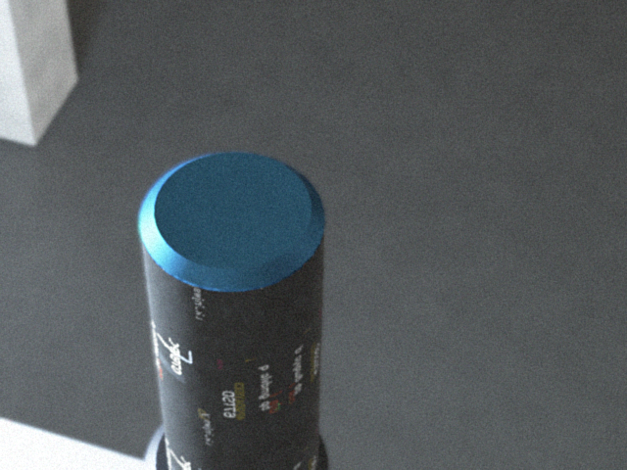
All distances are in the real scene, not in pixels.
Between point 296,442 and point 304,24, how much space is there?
178.7 cm

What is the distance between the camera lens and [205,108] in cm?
207.4

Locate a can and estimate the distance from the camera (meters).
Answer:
(236,311), 0.394 meters

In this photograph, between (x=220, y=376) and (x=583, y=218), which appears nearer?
(x=220, y=376)

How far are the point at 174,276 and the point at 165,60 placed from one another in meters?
1.784

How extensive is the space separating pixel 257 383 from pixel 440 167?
1598mm

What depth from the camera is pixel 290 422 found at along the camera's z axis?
0.446 metres

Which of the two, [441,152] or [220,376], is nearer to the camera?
[220,376]

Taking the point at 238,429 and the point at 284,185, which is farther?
the point at 238,429

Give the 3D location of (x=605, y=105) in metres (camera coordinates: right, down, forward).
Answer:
(0.434, -0.193, 2.091)

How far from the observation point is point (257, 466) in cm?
45.6

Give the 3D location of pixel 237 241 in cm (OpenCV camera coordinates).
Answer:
(-2.1, 0.2, 39.3)

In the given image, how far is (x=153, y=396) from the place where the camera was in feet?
5.699

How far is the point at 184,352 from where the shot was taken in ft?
1.361

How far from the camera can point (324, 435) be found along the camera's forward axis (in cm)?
170.3

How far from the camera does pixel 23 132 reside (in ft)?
6.563

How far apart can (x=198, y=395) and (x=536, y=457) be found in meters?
1.312

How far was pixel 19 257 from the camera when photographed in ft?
6.171
